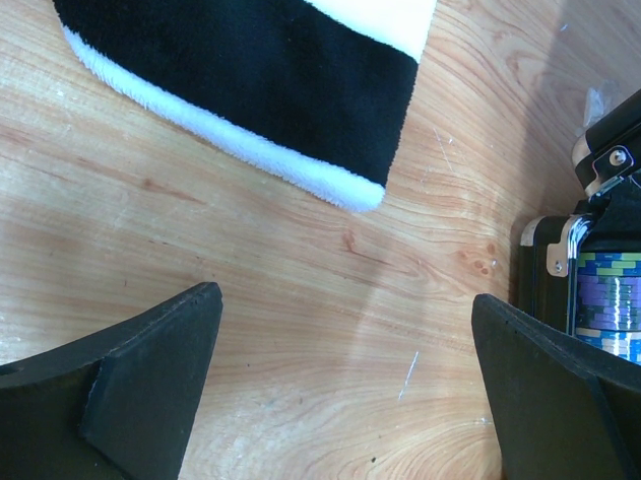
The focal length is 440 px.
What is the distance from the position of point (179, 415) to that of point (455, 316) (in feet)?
0.427

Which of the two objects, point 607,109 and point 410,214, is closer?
point 410,214

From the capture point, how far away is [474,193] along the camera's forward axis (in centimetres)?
20.3

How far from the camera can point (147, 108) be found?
137 mm

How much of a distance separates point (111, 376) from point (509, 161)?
0.196 m

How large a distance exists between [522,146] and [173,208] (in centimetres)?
16.9

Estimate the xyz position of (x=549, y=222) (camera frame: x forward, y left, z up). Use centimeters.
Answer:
(19.3, -10.4, 0.8)

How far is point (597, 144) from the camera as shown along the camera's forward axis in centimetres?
16.9

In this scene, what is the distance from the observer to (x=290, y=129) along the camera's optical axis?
5.97 inches

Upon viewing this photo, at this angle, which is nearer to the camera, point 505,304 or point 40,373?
point 40,373

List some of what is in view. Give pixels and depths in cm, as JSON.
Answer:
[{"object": "striped cloth", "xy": [315, 88], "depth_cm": 15.8}]

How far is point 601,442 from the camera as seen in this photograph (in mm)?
70

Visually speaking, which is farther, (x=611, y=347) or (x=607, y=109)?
(x=607, y=109)

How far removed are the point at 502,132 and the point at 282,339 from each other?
14.4 cm

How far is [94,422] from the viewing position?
8.0 centimetres

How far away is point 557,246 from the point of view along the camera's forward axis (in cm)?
18.5

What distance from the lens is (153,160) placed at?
14.7cm

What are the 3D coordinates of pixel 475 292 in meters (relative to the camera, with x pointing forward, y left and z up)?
(0.205, -0.074, -0.025)
